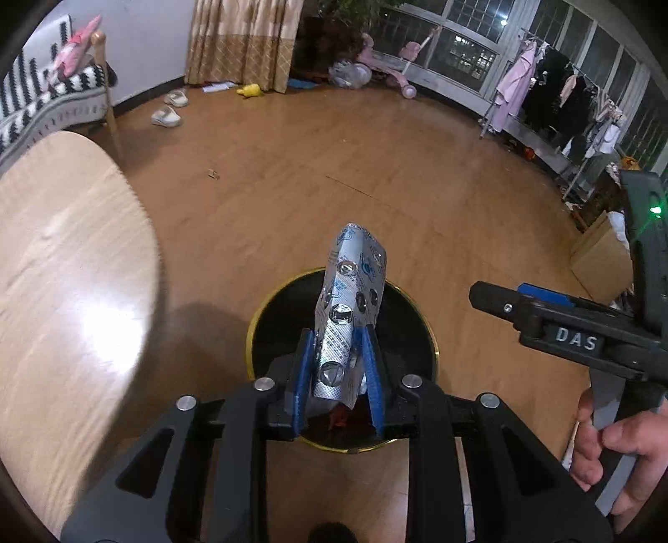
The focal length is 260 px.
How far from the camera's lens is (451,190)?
41.71 inches

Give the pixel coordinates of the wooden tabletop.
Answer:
[63,267]

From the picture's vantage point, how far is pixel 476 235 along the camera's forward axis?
2.977 ft

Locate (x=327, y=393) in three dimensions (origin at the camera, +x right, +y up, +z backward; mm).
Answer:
(-3, -51, -98)

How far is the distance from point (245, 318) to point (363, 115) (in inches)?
55.56

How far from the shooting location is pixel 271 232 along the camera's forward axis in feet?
2.269

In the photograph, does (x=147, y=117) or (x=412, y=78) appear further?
(x=412, y=78)

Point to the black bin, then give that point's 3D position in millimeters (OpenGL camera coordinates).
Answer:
(411, 334), at (114, -94, -360)

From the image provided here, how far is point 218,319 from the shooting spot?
1.712 feet

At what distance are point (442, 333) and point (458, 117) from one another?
2.444 m

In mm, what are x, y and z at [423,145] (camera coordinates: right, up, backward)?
(516, 727, -1300)

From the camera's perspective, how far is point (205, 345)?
48.2 centimetres

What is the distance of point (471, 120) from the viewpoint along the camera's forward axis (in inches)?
86.51

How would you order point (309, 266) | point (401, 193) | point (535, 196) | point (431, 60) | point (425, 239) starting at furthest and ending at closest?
point (431, 60) > point (535, 196) > point (401, 193) > point (425, 239) > point (309, 266)

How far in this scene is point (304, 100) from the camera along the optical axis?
1361 mm

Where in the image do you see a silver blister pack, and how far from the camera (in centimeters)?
(350, 309), 12.0 centimeters

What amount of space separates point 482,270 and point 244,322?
2.537ft

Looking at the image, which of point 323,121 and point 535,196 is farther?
point 535,196

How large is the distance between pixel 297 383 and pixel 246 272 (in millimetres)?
565

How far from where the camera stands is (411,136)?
52.77 inches
